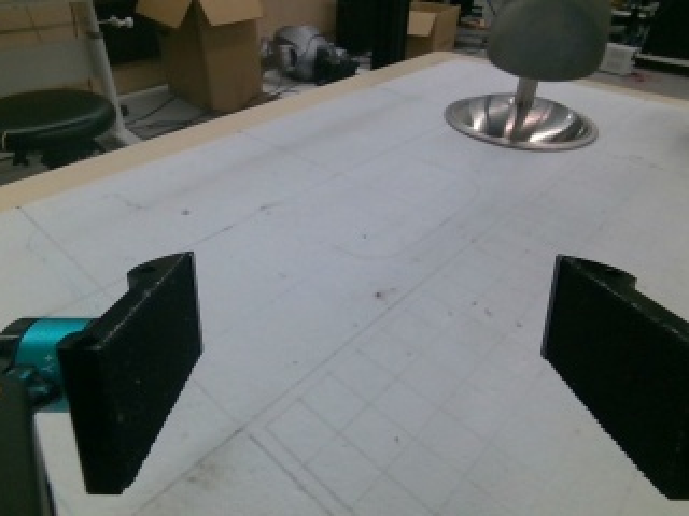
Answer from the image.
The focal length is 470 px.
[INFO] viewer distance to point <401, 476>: 17.6 centimeters.
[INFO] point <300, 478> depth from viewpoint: 17.3 centimeters.
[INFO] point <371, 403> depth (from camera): 20.2 centimeters.
